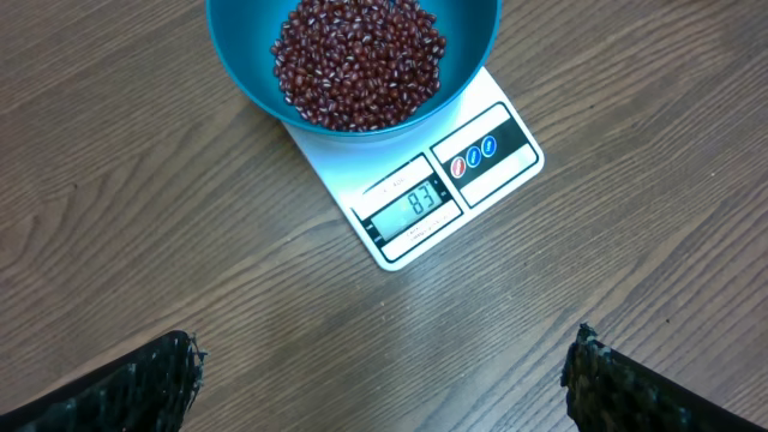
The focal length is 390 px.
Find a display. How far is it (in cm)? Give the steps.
Pixel: (420, 202)
Endpoints: (378, 229), (436, 191)
Size in pixels = √((436 - 378)² + (229 - 191)²) = 69 px
Physical size ≈ 5.2 cm
Distance = focal length · physical size / size in pixels = 390 · 5.2 / 69 = 29.4 cm
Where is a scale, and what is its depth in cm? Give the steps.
Pixel: (414, 179)
Endpoints: (336, 201), (502, 90)
Size in pixels = √((502 - 336)² + (201 - 90)²) = 200 px
Physical size ≈ 15.2 cm
Distance = focal length · physical size / size in pixels = 390 · 15.2 / 200 = 29.6 cm
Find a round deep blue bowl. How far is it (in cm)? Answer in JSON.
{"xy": [244, 19], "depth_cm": 24.9}
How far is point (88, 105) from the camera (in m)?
0.315
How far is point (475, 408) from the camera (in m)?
0.289
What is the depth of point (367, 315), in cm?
29.6
